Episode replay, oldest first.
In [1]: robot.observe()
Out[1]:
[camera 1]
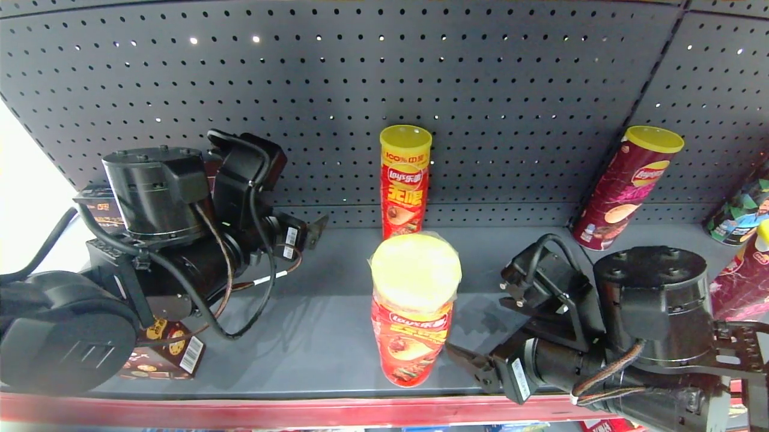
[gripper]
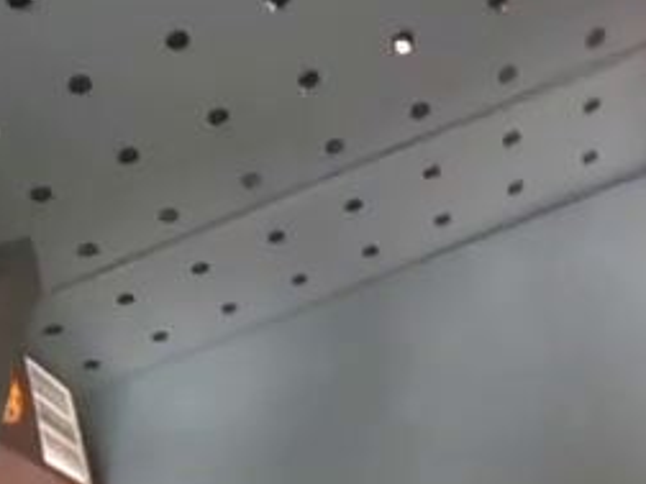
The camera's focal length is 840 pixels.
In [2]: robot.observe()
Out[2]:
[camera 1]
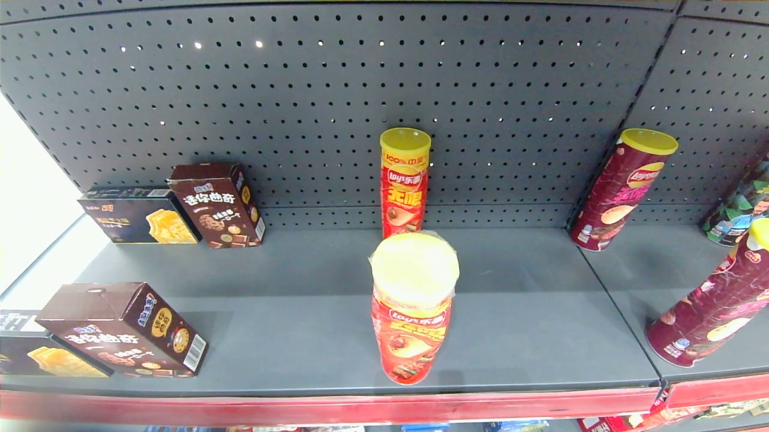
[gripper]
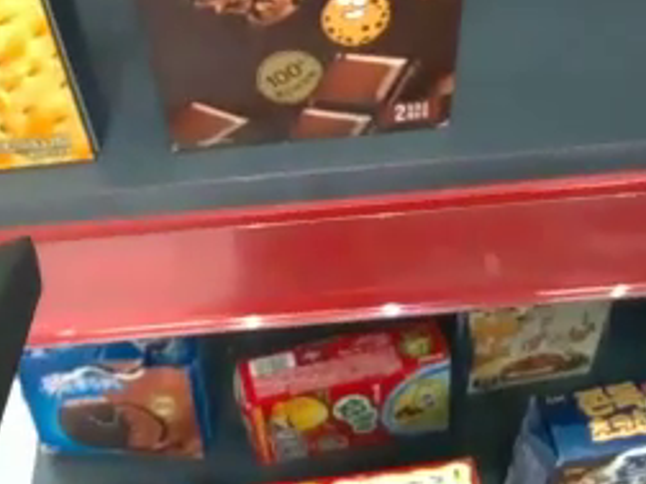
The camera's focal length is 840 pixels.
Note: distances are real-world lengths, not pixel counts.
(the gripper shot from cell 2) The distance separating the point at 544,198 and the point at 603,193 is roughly 2 cm.
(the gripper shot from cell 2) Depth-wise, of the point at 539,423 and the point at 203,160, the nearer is the point at 203,160.
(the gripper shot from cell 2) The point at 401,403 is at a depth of 56 cm.
